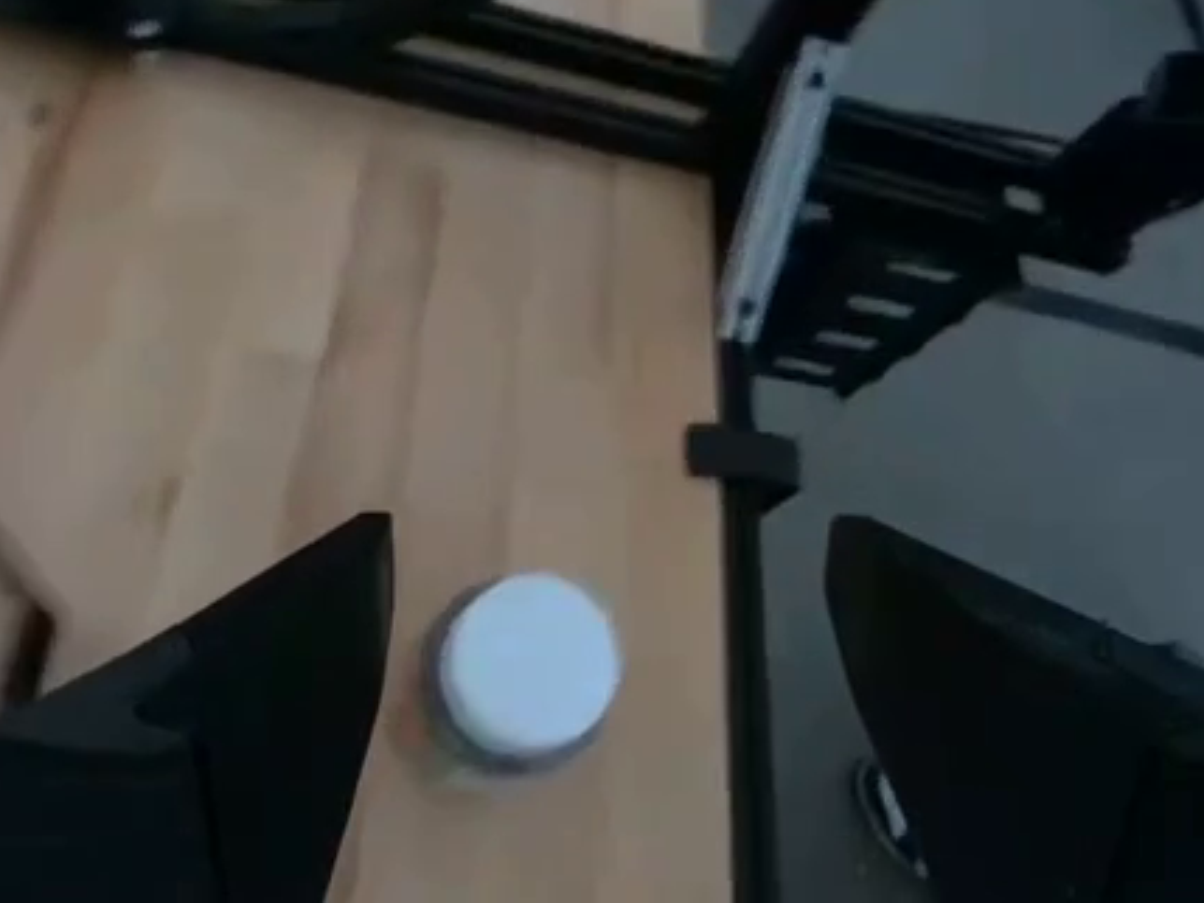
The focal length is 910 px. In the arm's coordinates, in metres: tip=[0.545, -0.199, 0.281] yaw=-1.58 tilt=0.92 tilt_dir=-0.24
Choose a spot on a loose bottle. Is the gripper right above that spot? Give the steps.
Loose bottle: pixel (526, 668)
Going straight down, the gripper lands at: (364, 820)
Offset right in the image ≈ 0.031 m
Offset up in the image ≈ 0.030 m
Image right, in the arm's axes = (cos(yaw), sin(yaw)) = (cos(-1.58), sin(-1.58)) = (-0.009, -1.000)
Image up, in the arm's axes = (-sin(yaw), cos(yaw)) = (1.000, -0.009)
Move = offset right × image right + offset up × image up = 0.031 × (-0.009, -1.000) + 0.030 × (1.000, -0.009) = (0.030, -0.031) m
New position = tip + move = (0.545, -0.199) + (0.030, -0.031) = (0.575, -0.230) m
Distance to move = √(0.030² + (-0.031)²) = 0.043 m
Lined up (within 0.02 m)? 0.043 ≥ 0.02, so no
